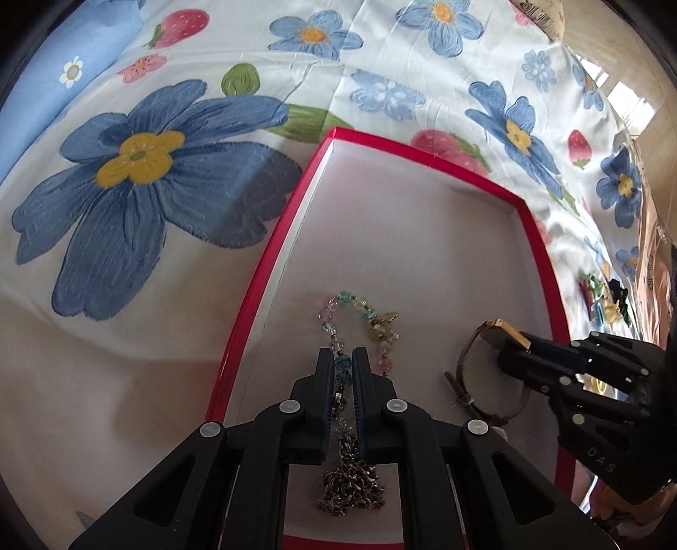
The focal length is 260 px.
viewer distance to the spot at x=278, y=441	0.06 metres
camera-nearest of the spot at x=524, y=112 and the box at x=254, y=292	The box at x=254, y=292
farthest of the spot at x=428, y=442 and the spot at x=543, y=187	The spot at x=543, y=187
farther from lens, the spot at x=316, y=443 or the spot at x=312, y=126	The spot at x=312, y=126
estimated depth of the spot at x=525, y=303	0.18 metres
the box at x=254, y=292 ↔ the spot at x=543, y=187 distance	0.49 metres
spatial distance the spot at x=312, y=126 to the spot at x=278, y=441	0.26 metres
